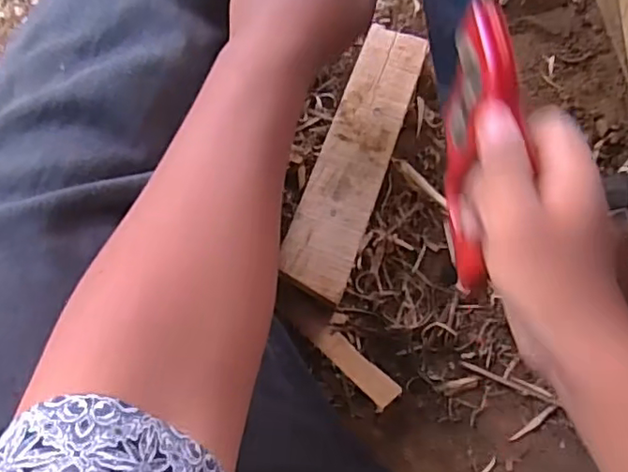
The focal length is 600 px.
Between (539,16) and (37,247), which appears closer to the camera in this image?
(37,247)

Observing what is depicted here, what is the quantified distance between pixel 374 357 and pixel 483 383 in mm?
97

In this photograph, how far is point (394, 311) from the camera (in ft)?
1.63

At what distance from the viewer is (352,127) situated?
49.4cm

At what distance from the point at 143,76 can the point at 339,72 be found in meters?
0.22

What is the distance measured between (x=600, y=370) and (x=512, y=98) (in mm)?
150

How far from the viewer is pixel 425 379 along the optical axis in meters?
0.49

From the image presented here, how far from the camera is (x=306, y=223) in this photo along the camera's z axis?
0.47 meters

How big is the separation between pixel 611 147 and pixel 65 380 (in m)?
0.48

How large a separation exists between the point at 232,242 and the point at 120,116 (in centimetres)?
11.5

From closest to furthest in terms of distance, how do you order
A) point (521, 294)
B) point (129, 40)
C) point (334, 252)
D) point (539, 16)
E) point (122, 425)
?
point (122, 425)
point (521, 294)
point (129, 40)
point (334, 252)
point (539, 16)

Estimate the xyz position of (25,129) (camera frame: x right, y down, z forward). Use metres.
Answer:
(-0.145, -0.053, 0.317)

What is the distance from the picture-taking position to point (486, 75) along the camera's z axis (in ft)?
1.07

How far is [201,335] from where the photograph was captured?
25.5cm

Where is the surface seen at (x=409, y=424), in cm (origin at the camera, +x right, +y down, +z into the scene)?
(7.9, 15.7, 49.1)

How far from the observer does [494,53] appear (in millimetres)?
326

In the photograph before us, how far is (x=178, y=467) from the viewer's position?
22.3cm

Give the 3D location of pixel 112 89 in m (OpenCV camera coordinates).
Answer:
(-0.110, -0.079, 0.343)

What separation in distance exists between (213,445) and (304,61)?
0.21 meters

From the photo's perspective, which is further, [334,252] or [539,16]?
[539,16]

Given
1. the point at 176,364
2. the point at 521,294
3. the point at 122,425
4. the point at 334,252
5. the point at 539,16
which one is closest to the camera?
the point at 122,425

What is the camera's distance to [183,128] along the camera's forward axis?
32.6 cm

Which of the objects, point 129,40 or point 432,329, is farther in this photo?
point 432,329
